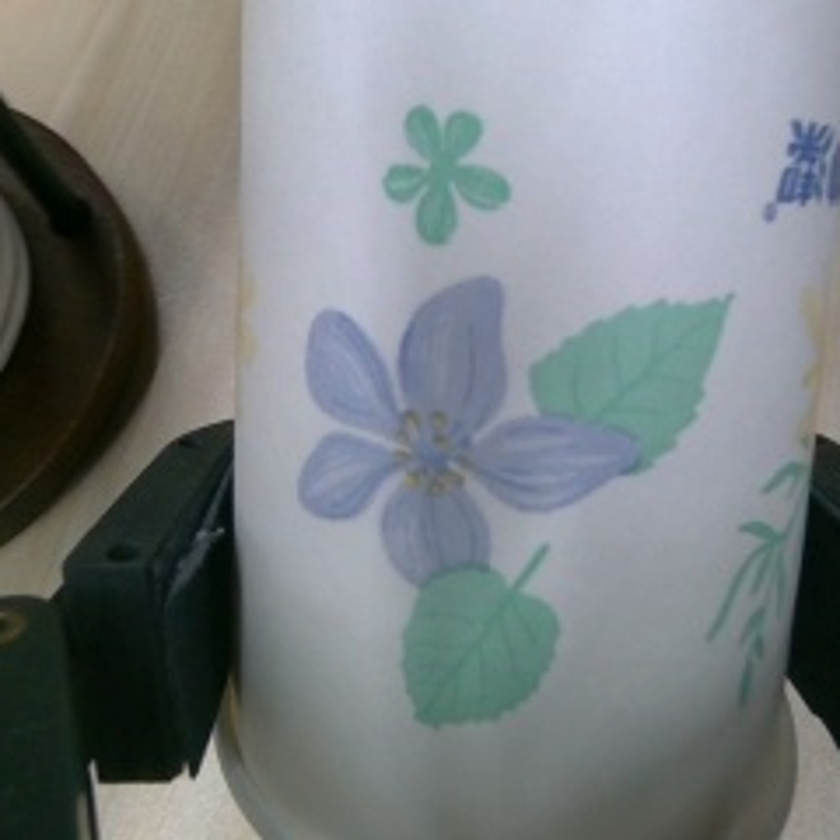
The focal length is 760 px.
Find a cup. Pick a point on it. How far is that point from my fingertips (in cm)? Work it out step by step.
Where the fingertips would meet: pixel (485, 470), depth ≈ 11.4 cm
Cup: pixel (547, 169), depth ≈ 4.7 cm
Ahead = object depth - fingertip depth = 4.7 - 11.4 = -6.7 cm
Right of the fingertips ≈ -0.2 cm
Down from the fingertips ≈ -2.3 cm
Distance = √(ahead² + right² + down²) = √((-6.7)² + (-0.2)² + (-2.3)²) = 7.1 cm
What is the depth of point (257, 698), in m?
0.066
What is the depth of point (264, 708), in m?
0.065
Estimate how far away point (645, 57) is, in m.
0.045
